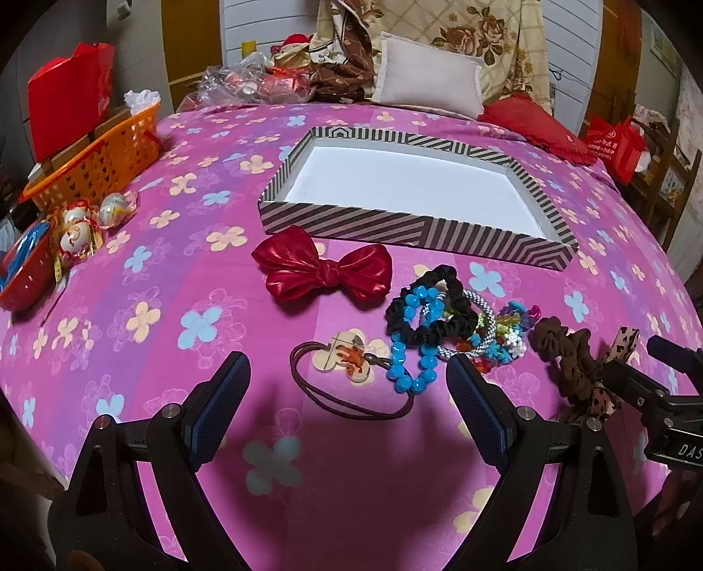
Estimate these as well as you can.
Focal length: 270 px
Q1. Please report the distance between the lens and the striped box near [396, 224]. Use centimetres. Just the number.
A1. 22.1

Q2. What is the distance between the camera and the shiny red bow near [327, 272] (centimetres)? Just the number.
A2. 19.3

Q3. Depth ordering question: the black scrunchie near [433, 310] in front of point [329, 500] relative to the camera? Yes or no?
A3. no

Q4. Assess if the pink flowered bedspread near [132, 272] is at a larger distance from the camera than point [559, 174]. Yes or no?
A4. no

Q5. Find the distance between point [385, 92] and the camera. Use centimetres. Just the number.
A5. 74.0

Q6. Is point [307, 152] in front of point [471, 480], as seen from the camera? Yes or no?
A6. no

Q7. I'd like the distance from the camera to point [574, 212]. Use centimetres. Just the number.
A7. 33.1

